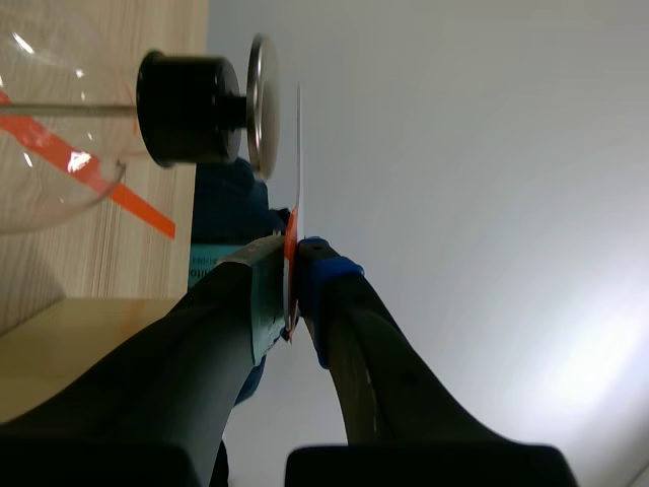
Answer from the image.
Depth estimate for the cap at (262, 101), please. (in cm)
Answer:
13.1 cm
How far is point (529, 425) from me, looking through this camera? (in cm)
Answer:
170.8 cm
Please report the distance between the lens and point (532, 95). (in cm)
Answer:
98.2 cm
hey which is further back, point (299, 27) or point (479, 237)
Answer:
Point (479, 237)
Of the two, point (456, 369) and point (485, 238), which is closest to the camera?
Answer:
Point (485, 238)
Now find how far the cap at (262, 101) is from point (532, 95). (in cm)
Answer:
105.0 cm
